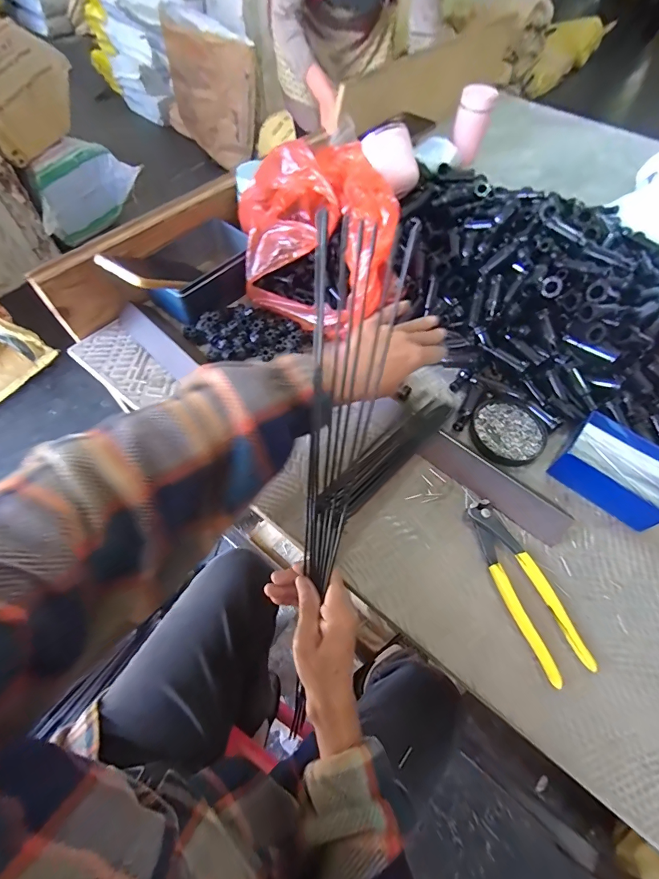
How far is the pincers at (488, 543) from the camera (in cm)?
36.7
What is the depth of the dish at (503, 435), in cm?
46.2
